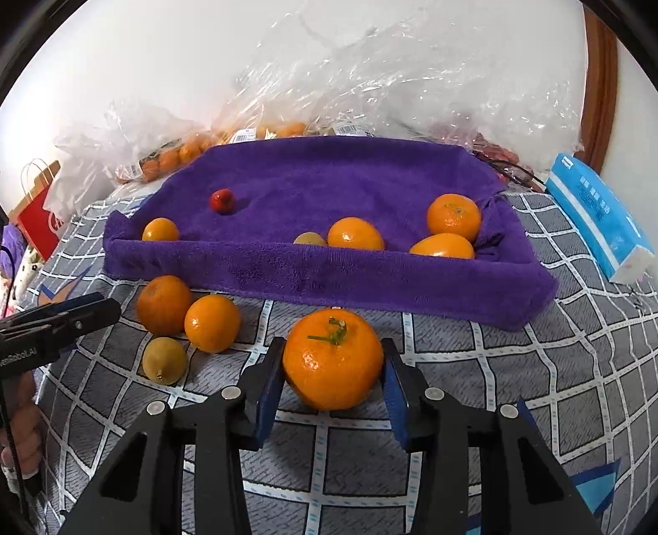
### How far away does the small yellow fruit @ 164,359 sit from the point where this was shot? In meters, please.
approx. 0.111 m

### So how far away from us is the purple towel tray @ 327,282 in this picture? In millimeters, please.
approx. 144 mm

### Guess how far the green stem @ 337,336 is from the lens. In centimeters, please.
approx. 9.6 cm

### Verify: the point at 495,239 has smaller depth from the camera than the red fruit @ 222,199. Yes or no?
yes

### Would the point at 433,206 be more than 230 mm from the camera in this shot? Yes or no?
no

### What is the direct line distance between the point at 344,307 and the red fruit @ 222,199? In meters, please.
approx. 0.157 m

